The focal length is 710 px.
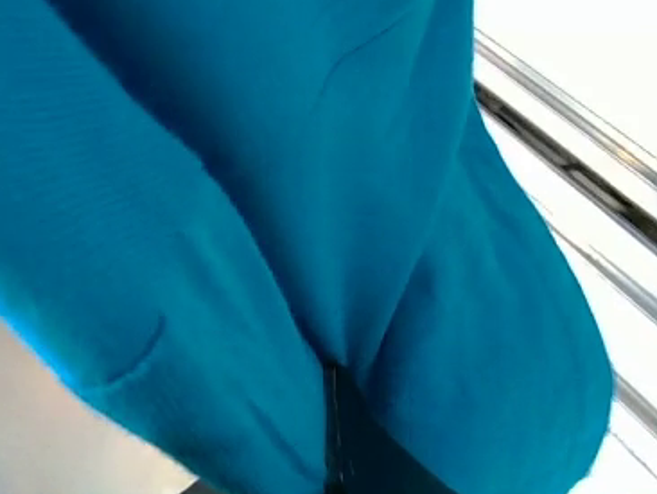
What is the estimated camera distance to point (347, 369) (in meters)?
0.135

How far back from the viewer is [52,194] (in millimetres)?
70

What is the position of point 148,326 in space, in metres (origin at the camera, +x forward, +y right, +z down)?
(0.077, -0.020, 0.009)

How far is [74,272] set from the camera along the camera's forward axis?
7.1cm

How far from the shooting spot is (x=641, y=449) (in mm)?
243

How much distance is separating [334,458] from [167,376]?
0.095 feet

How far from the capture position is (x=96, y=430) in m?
0.426

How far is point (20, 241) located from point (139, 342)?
0.016 m

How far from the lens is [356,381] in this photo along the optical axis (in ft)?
0.449

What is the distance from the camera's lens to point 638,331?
0.249 m

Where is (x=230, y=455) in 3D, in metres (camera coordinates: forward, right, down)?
(0.084, -0.012, 0.025)

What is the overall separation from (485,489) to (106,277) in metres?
0.116

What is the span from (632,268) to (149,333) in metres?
0.219

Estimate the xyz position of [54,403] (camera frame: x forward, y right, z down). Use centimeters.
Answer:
(45.5, -18.0, 10.3)

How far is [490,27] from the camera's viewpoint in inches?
11.79

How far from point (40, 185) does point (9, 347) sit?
18.74 inches

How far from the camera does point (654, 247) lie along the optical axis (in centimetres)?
25.1

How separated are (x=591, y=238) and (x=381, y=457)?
0.195m
